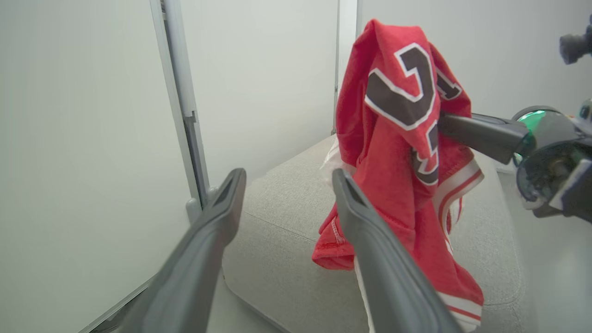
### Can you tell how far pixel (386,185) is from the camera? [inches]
Around 5.6 in.

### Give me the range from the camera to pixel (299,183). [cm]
Close to 50.6 cm.

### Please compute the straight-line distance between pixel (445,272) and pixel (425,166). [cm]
They're about 10.7 cm apart.

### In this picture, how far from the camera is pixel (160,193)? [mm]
605 mm, roughly.

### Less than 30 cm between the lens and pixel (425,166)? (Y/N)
Y

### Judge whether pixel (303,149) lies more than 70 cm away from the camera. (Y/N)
Y

